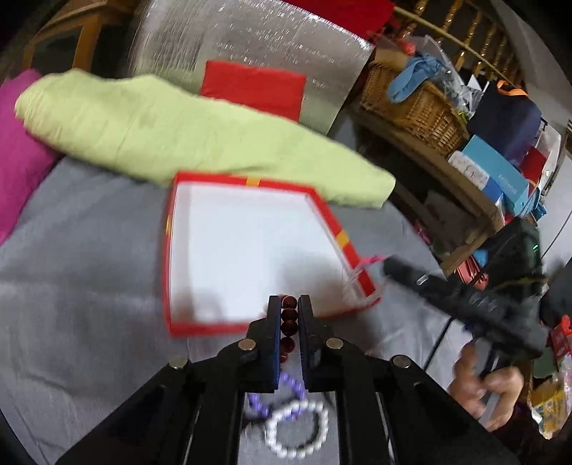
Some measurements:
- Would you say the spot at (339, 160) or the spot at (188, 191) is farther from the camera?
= spot at (339, 160)
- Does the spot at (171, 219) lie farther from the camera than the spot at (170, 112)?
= no
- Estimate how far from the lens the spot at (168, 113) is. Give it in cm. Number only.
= 30.9
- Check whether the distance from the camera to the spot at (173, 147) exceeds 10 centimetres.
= yes
